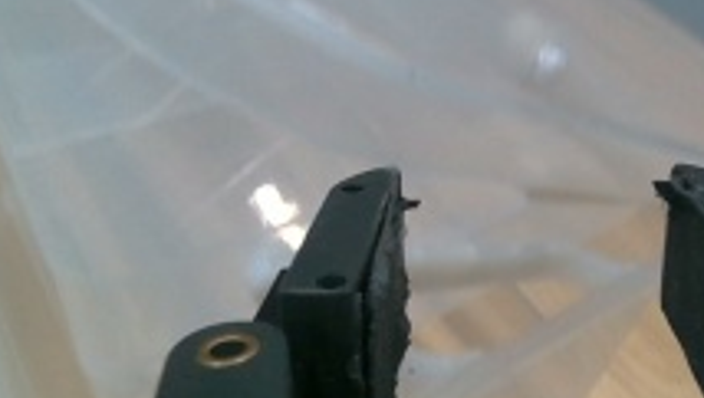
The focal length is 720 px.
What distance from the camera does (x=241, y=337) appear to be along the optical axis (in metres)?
0.07

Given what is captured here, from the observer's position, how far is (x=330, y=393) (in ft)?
0.25

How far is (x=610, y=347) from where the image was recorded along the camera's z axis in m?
0.23

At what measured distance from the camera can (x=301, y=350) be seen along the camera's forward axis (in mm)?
75
